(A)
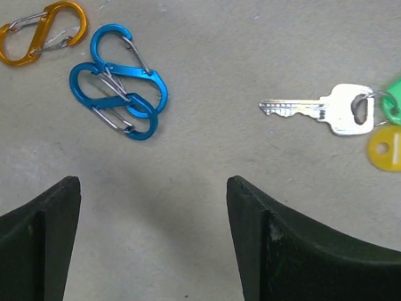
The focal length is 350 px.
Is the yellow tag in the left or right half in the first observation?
right
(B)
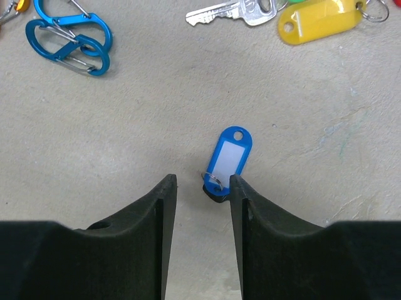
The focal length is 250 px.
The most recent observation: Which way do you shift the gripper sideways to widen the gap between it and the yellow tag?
left
